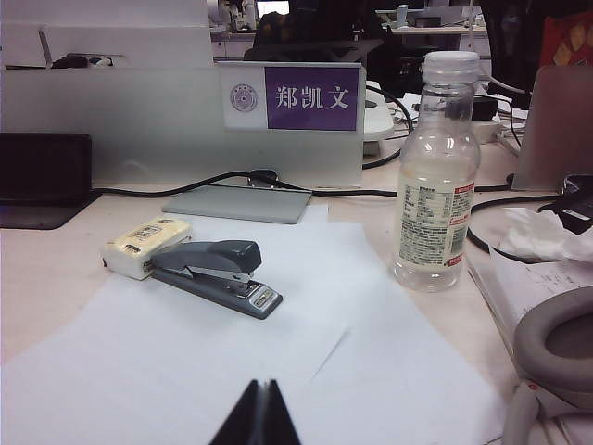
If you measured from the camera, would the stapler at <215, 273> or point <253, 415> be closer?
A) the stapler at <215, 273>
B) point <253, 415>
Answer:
B
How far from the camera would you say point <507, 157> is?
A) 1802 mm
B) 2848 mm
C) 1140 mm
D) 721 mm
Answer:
D
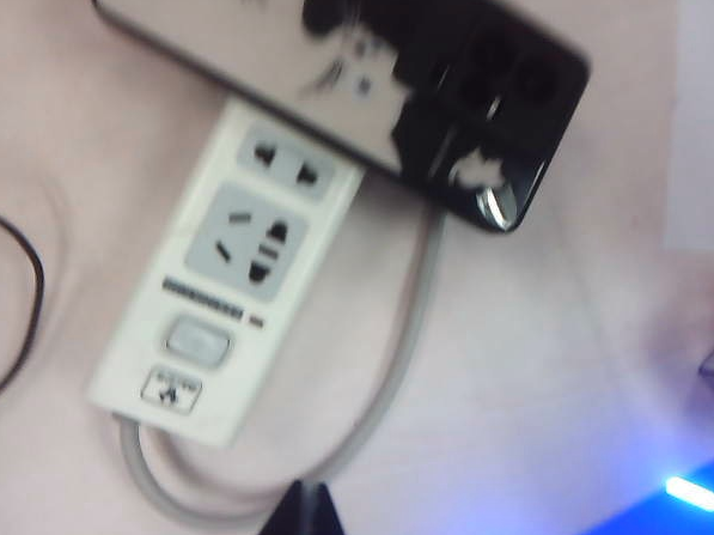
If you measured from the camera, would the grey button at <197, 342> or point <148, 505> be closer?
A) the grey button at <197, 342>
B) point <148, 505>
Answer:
A
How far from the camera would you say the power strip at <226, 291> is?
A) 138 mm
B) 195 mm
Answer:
B
